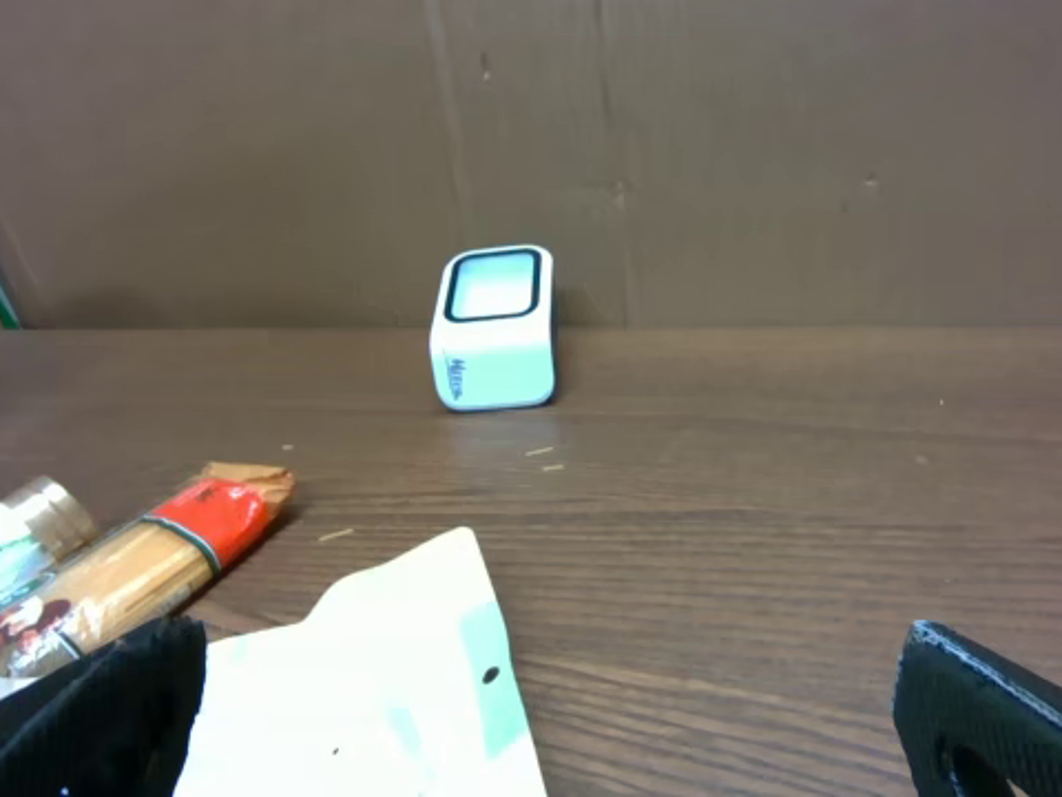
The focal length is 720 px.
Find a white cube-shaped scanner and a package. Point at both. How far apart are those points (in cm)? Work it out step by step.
White cube-shaped scanner: pixel (494, 335), depth ≈ 51.7 cm
Package: pixel (125, 583), depth ≈ 29.8 cm
Offset across the image ≈ 18.5 cm
Depth offset = 51.7 - 29.8 = 21.9 cm
Total distance = sqrt(offset across the image^2 + depth offset^2) = sqrt(18.5^2 + 21.9^2) = 28.7 cm
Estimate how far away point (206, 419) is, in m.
0.593
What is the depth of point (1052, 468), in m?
0.392
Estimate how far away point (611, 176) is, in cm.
59.6
